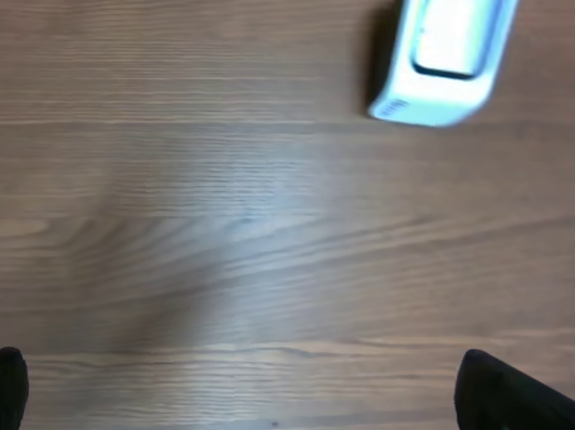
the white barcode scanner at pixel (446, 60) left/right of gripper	Right
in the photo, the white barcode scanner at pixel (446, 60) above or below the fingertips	Above
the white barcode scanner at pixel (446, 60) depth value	34.4 centimeters
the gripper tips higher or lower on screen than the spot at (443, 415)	Higher
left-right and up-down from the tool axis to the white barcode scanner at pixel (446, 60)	Right: 17.8 centimeters and up: 4.8 centimeters
